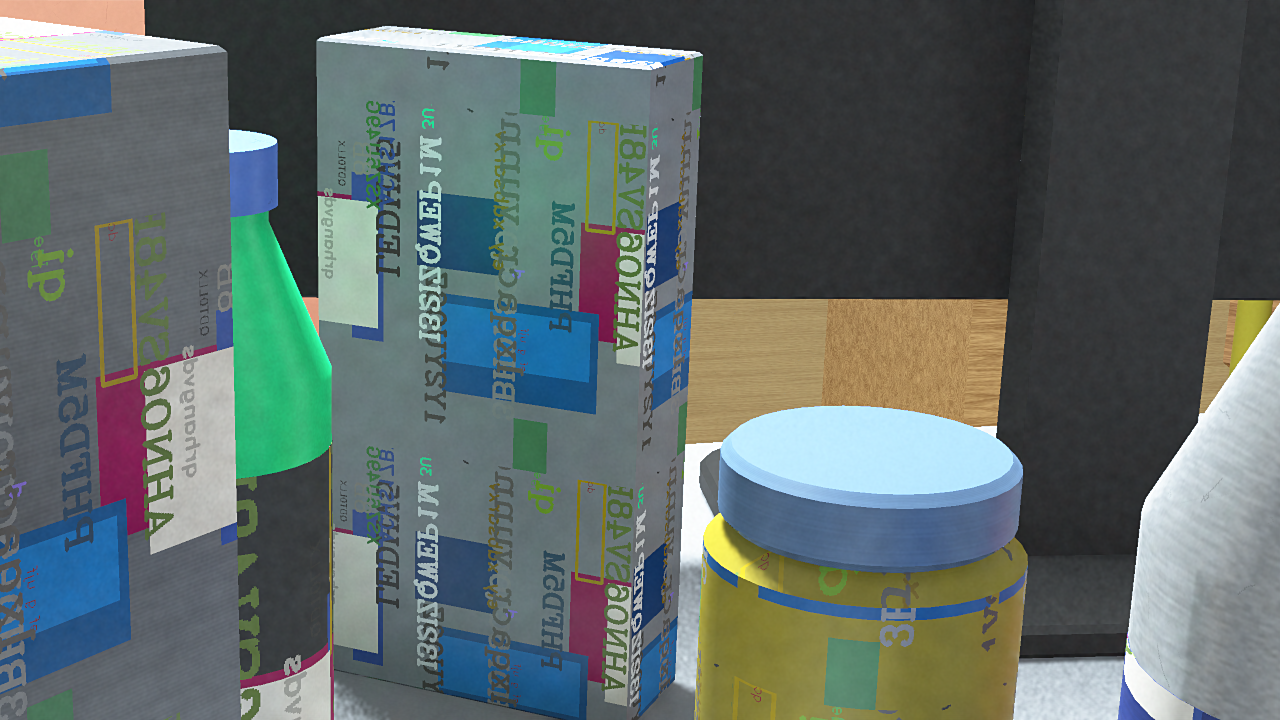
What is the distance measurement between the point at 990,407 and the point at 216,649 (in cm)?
243.7

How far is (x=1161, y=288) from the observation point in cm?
58.5

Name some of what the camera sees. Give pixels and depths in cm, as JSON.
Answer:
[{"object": "jar", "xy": [861, 570], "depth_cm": 35.3}]

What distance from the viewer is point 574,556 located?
1.613 feet

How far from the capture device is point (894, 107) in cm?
58.6

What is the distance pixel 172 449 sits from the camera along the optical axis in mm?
263

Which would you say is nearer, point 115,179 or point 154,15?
point 115,179

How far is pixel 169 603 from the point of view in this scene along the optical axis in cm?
26.8

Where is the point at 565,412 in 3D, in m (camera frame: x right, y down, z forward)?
(-0.018, 0.013, 0.483)

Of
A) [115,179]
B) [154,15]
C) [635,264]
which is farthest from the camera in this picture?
[154,15]

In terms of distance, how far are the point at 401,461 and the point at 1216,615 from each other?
0.930 feet

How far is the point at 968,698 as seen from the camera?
1.184 ft

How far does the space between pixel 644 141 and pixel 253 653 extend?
0.15 m

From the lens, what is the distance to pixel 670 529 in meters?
0.51

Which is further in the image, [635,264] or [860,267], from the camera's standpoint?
[860,267]

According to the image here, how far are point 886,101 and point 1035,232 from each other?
59mm

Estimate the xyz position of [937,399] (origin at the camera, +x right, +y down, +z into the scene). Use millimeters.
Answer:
(414, 55, 2723)

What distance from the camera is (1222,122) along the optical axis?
573mm
